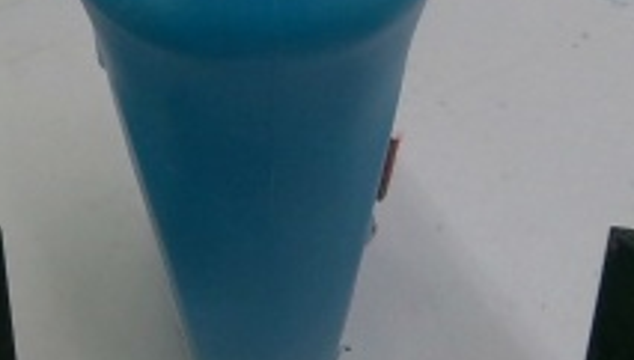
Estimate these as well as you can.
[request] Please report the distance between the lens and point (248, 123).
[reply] 7.8 cm.
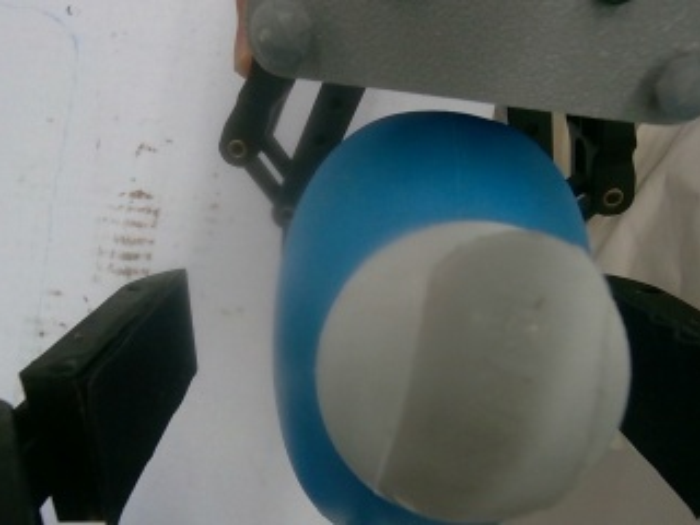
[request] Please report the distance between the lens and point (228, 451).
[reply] 34.2 cm.
